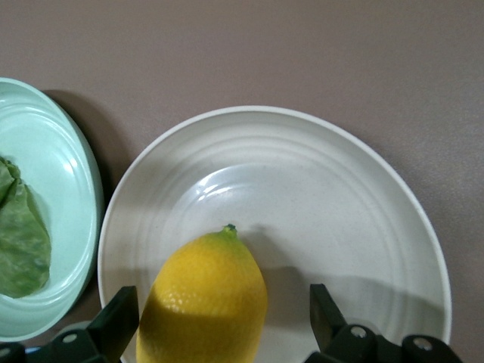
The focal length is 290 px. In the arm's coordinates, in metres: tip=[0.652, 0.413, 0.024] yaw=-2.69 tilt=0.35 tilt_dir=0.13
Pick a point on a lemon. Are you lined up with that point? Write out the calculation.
Lemon: at (206, 309)
Going straight down, the gripper lands at: (224, 289)
Offset right in the picture: about 0.004 m
Offset up in the picture: about 0.002 m
Picture right, in the arm's axes = (cos(yaw), sin(yaw)) = (cos(-2.69), sin(-2.69)) = (-0.900, -0.436)
Picture up, in the arm's axes = (-sin(yaw), cos(yaw)) = (0.436, -0.900)
Move = offset right * picture right + offset up * picture up = 0.004 * (-0.900, -0.436) + 0.002 * (0.436, -0.900) = (-0.003, -0.004) m
Target = tip + move = (0.652, 0.413) + (-0.003, -0.004) = (0.649, 0.409) m
Distance to move = sqrt((-0.003)^2 + (-0.004)^2) = 0.005 m
Lined up (within 0.02 m)? 0.005 < 0.02, so yes
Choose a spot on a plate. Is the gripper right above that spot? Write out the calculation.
Plate: at (321, 211)
Going straight down, the gripper lands at: (224, 289)
Offset right in the picture: about 0.052 m
Offset up in the picture: about 0.043 m
Picture right, in the arm's axes = (cos(yaw), sin(yaw)) = (cos(-2.69), sin(-2.69)) = (-0.900, -0.436)
Picture up, in the arm's axes = (-sin(yaw), cos(yaw)) = (0.436, -0.900)
Move = offset right * picture right + offset up * picture up = 0.052 * (-0.900, -0.436) + 0.043 * (0.436, -0.900) = (-0.028, -0.061) m
Target = tip + move = (0.652, 0.413) + (-0.028, -0.061) = (0.624, 0.352) m
Distance to move = sqrt((-0.028)^2 + (-0.061)^2) = 0.067 m
Lined up (within 0.02 m)? 0.067 >= 0.02, so no
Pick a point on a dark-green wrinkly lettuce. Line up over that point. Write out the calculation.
Dark-green wrinkly lettuce: at (24, 237)
Going straight down, the gripper lands at: (224, 289)
Offset right in the picture: about -0.170 m
Offset up in the picture: about 0.018 m
Picture right, in the arm's axes = (cos(yaw), sin(yaw)) = (cos(-2.69), sin(-2.69)) = (-0.900, -0.436)
Picture up, in the arm's axes = (-sin(yaw), cos(yaw)) = (0.436, -0.900)
Move = offset right * picture right + offset up * picture up = -0.170 * (-0.900, -0.436) + 0.018 * (0.436, -0.900) = (0.161, 0.058) m
Target = tip + move = (0.652, 0.413) + (0.161, 0.058) = (0.813, 0.471) m
Distance to move = sqrt(0.161^2 + 0.058^2) = 0.171 m
Lined up before moving (within 0.02 m)? 0.171 >= 0.02, so no
